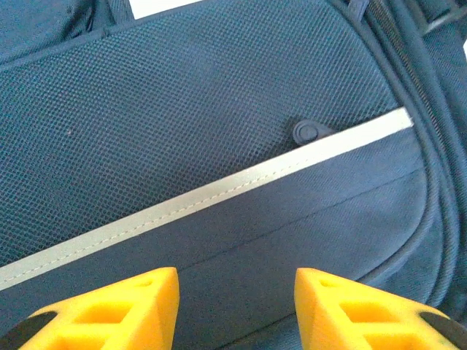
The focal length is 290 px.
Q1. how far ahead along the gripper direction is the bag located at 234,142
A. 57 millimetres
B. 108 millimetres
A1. A

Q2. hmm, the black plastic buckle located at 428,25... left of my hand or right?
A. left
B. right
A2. B

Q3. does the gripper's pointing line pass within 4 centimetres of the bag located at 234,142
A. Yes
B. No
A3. A

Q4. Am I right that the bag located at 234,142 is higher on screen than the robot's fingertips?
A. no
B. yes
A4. B

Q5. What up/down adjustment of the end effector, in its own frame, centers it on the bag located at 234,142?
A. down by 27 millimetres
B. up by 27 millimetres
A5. B

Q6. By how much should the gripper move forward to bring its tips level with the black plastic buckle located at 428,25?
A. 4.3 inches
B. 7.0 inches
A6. A

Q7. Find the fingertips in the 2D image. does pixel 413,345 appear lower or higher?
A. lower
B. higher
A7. A

